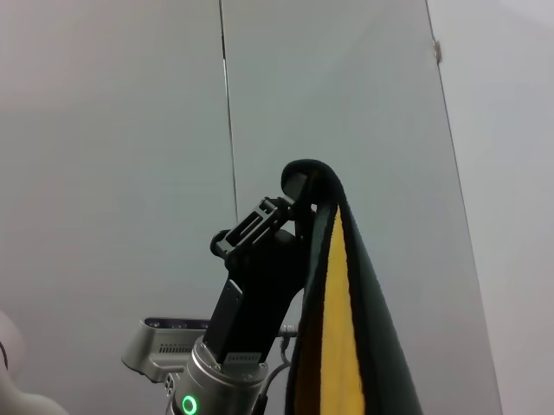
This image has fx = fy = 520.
> Find the real distance, not the image one, between the spot at (430, 243) and the spot at (266, 154).
A: 19.7 cm B: 29.3 cm
B
> Find the real distance, not the image one, between the spot at (302, 73) and the spot at (85, 42).
A: 33.6 cm B: 16.4 cm C: 8.0 cm
A
> Find the real distance, not the image one, between the spot at (41, 225) and the spot at (48, 179).
A: 10.7 cm B: 6.5 cm
B
